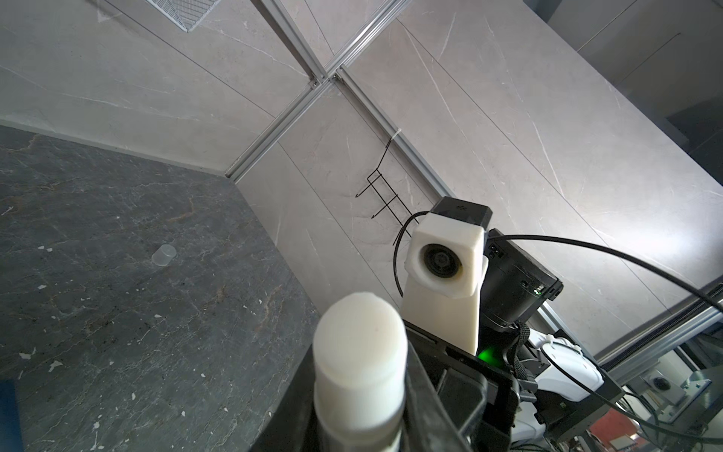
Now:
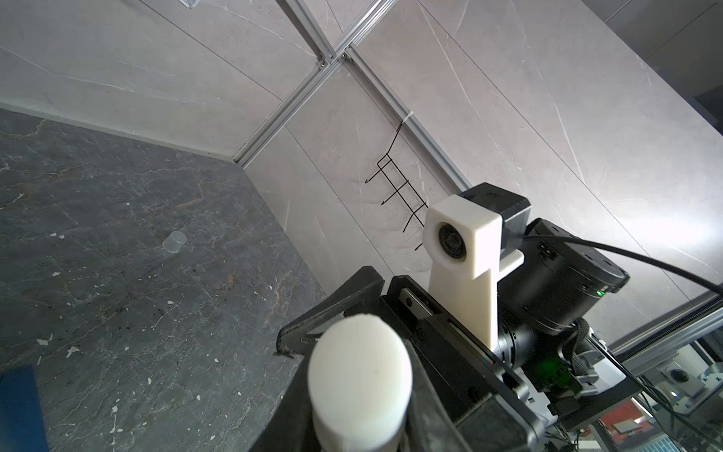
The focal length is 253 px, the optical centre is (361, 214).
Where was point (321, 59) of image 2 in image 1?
[313, 79]
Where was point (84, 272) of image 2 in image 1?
[71, 285]
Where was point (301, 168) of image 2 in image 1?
[292, 182]
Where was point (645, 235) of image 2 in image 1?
[622, 246]
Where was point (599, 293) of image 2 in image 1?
moved
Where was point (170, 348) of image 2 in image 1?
[156, 363]
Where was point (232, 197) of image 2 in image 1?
[223, 212]
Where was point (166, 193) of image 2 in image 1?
[157, 207]
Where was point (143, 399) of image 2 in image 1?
[126, 415]
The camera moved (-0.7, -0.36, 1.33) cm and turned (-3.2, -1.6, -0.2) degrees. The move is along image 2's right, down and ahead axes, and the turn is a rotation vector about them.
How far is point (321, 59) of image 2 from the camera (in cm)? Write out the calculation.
Match in image 1: (313, 79)
Lens distortion: small, but non-square pixels can throw off triangulation
Depth by eye ~ 73.8 cm
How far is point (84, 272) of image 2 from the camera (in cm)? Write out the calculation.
Match in image 1: (71, 285)
Lens distortion: small
Without the rotation = (71, 285) rotated by (3.2, 1.6, 0.2) degrees = (90, 267)
Parallax in x = 90 - 84 = 6 px, too small to triangulate
Depth by eye ~ 31.5 cm
